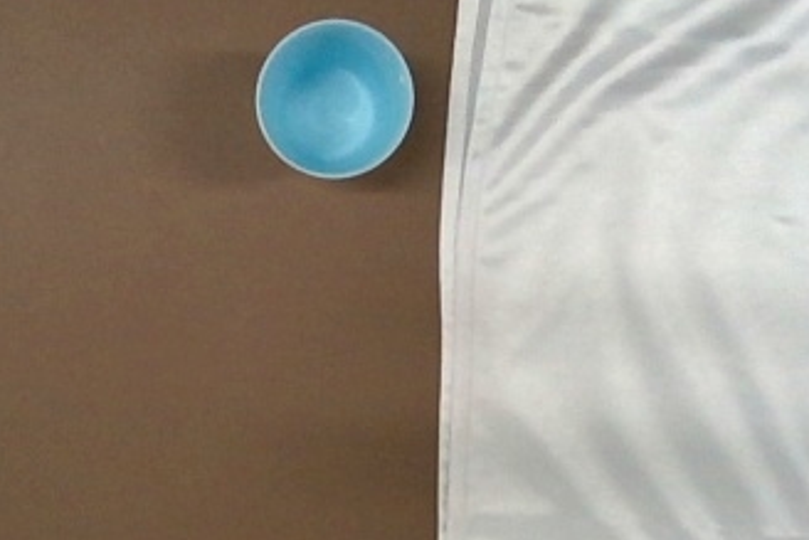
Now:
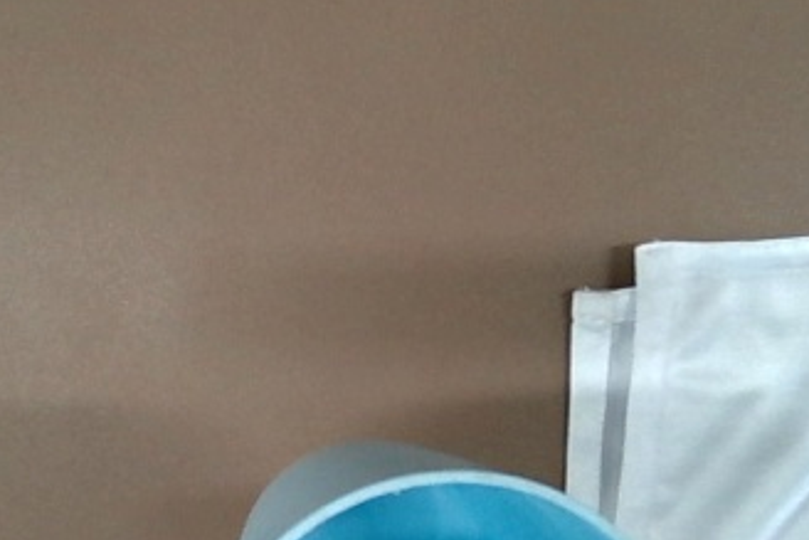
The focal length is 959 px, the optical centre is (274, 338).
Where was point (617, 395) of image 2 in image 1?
[483, 20]
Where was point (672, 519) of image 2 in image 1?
[507, 92]
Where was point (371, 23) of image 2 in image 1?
out of view
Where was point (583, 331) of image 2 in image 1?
out of view
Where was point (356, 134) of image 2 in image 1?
out of view
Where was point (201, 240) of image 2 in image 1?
out of view
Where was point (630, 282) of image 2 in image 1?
out of view
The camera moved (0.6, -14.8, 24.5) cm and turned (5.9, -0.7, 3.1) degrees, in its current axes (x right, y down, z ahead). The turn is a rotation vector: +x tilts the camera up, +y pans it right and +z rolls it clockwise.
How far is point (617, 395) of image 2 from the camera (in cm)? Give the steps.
Same point in image 1: (483, 20)
Lens distortion: small
With the camera's turn undone = (483, 20) rotated by (-5.9, 0.7, -3.1) degrees = (475, 115)
Shift in y = 115 - 395 = -280 px
Pixels from centre = 115 - 338 = -223 px
Depth = (focal length * move down - pixels from centre * move ahead) / shift = (959 * (-14.8) - (-223) * 24.5) / (-280) = (-14193.2 - (-5463.5)) / (-280) = -8729.7 / (-280) = 31.2 cm
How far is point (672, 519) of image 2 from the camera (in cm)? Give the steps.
Same point in image 1: (507, 92)
Lens distortion: small
With the camera's turn undone = (507, 92) rotated by (-5.9, 0.7, -3.1) degrees = (504, 182)
Shift in y = 182 - 519 = -337 px
Pixels from centre = 182 - 338 = -156 px
Depth = (focal length * move down - pixels from centre * move ahead) / shift = (959 * (-14.8) - (-156) * 24.5) / (-337) = (-14193.2 - (-3822)) / (-337) = -10371.2 / (-337) = 30.8 cm
